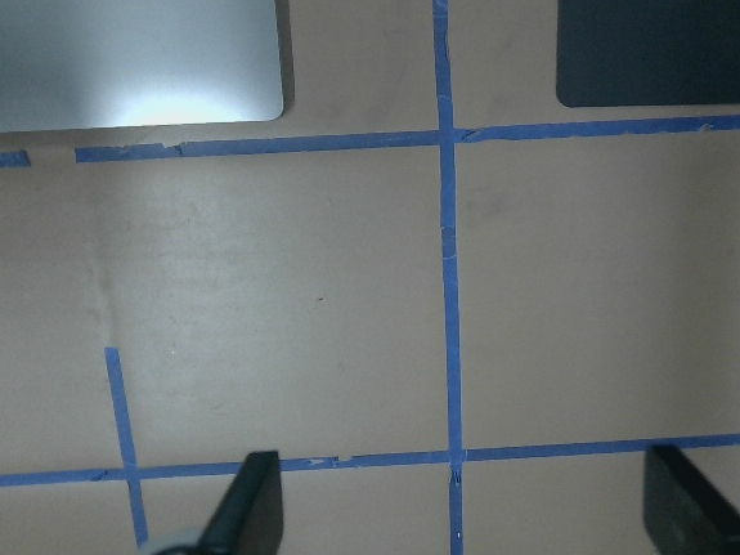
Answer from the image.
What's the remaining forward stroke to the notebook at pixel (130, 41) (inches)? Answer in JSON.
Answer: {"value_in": 9.5}
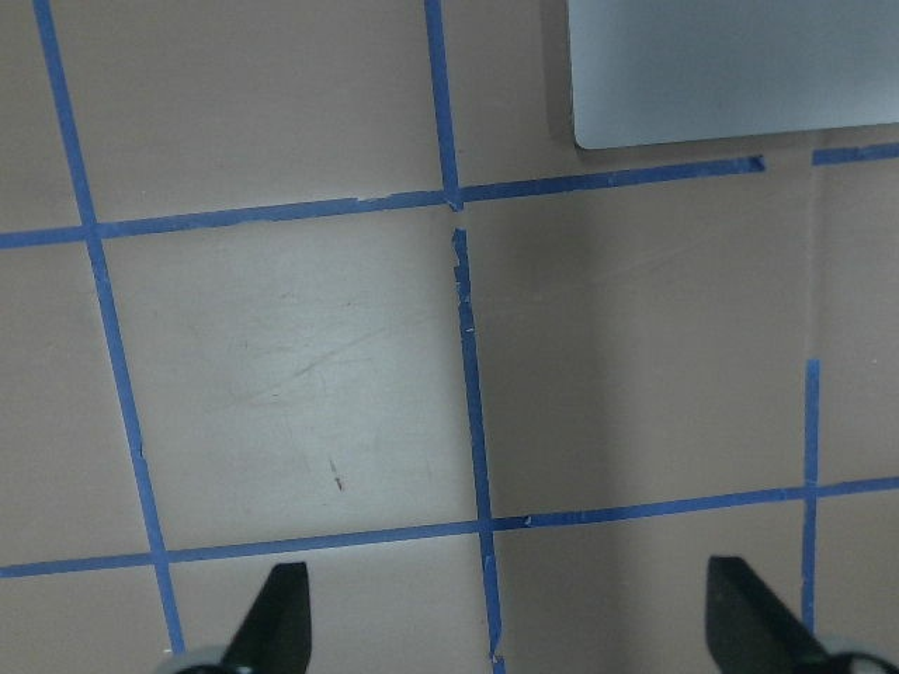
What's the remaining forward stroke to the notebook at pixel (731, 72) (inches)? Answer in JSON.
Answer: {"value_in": 10.8}
